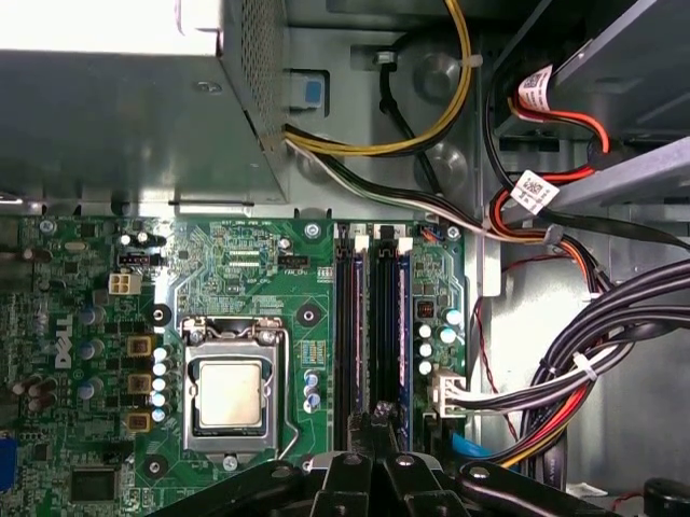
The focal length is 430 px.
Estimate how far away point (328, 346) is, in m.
0.22
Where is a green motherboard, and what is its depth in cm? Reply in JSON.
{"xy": [249, 270], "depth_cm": 21.8}
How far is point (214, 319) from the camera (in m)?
0.21
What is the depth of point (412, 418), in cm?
21.4
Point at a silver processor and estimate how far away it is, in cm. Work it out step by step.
Location: (229, 395)
Edges: (229, 361), (231, 428)
Apparent size = √((231 − 229)² + (428 − 361)²) = 67 px
Physical size ≈ 3.3 cm
Distance = focal length × physical size ÷ apparent size = 430 × 3.3 ÷ 67 = 21.2 cm
